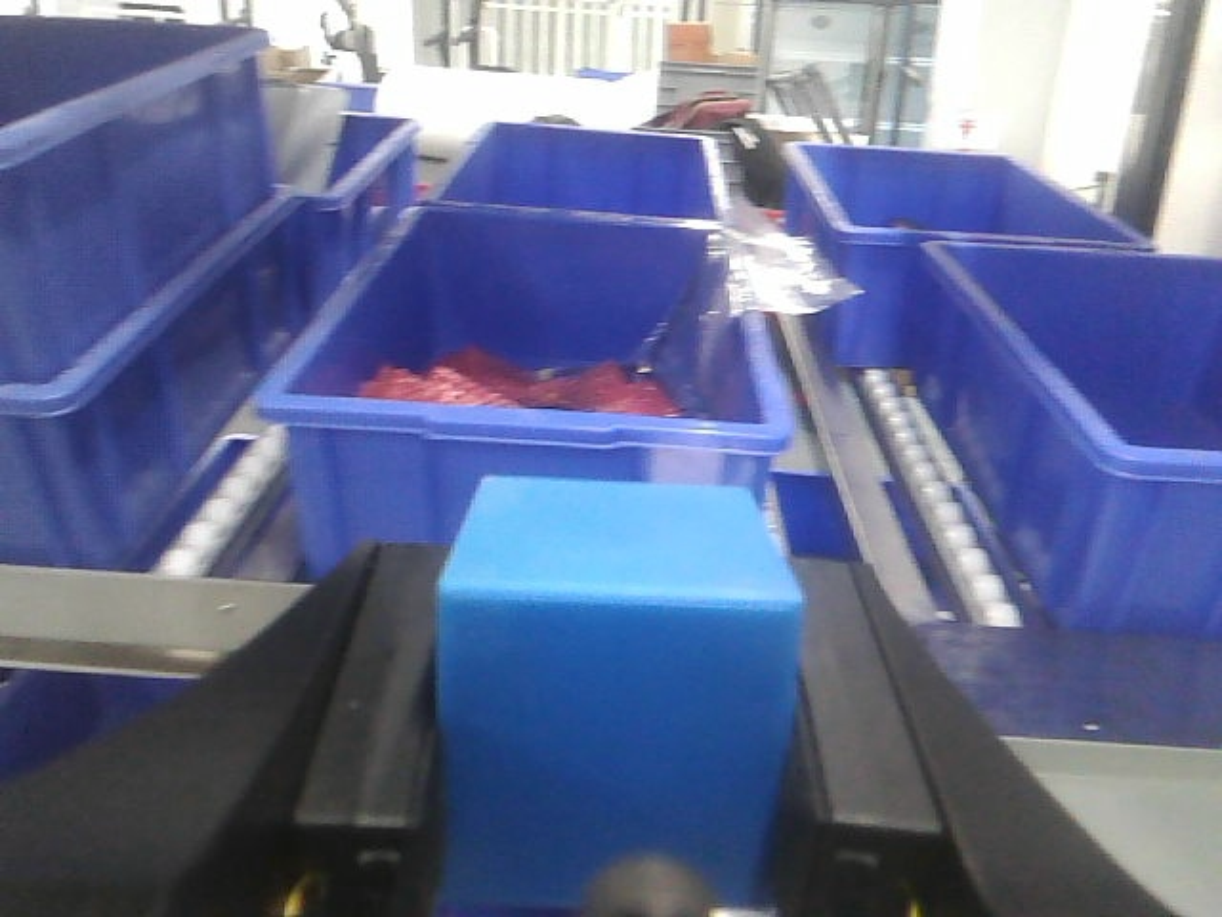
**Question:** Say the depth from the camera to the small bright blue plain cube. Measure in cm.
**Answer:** About 8.7 cm

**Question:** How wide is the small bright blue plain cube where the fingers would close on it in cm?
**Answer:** About 3.4 cm

